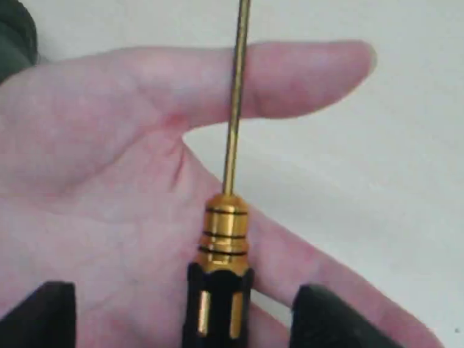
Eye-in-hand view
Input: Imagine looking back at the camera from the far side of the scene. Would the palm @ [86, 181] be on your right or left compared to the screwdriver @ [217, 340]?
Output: Right.
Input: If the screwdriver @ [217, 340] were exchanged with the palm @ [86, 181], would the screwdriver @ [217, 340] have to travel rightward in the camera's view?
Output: No.
